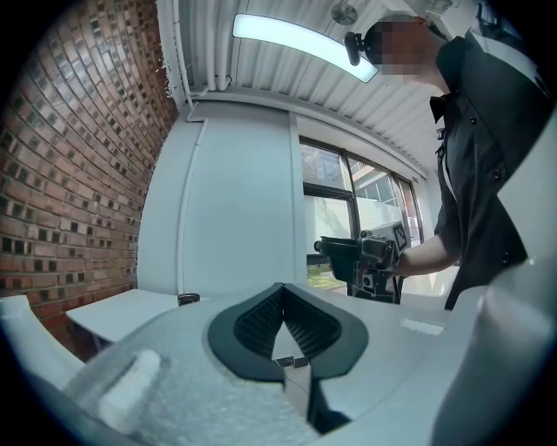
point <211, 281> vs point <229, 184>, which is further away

point <229, 184>

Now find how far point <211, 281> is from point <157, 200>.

77.1 centimetres

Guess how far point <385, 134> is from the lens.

172.2 centimetres

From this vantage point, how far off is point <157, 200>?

82.2 centimetres

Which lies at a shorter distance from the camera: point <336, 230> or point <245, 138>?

point <245, 138>

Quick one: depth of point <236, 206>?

99.1 centimetres

